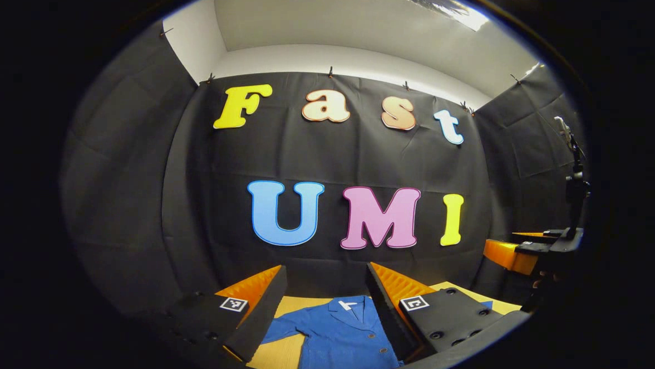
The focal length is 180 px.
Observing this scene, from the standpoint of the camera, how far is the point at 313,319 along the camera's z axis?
49.5cm

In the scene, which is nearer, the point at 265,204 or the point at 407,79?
the point at 265,204

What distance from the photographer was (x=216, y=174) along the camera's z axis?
0.744 meters

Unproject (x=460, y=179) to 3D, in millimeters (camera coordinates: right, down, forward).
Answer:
(737, -39, 786)

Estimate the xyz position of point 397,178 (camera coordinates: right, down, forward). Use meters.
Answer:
(0.322, -0.035, 0.772)

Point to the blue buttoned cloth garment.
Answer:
(338, 341)

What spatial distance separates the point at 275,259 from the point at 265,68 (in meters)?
1.460

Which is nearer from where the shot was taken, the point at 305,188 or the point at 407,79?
the point at 305,188

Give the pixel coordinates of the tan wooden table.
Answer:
(283, 354)

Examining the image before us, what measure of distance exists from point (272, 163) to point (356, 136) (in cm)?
40.8

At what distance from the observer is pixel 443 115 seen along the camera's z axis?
34.23 inches

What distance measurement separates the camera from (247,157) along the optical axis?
76.5cm

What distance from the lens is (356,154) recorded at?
0.784 meters

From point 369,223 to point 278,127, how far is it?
658mm

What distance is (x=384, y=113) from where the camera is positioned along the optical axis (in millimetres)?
836

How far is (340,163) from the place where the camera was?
0.783 meters

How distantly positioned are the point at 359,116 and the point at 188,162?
2.981 ft

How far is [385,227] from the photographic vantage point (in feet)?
2.432

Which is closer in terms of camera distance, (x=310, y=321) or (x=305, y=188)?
(x=310, y=321)
